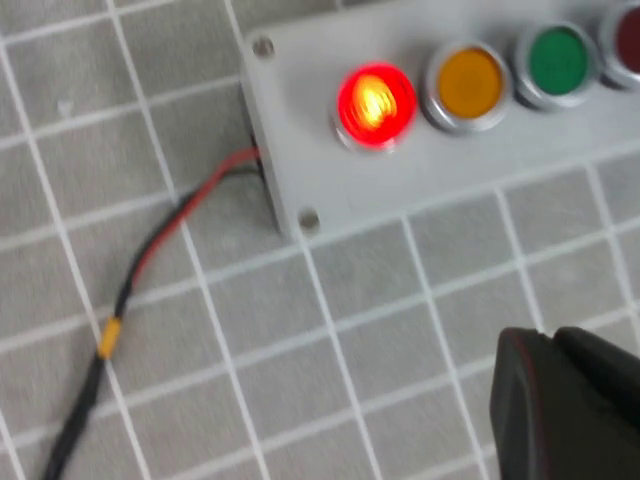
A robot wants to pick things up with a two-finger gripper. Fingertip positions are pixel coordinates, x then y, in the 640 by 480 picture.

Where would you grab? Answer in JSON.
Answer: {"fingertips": [[319, 61], [414, 167]]}

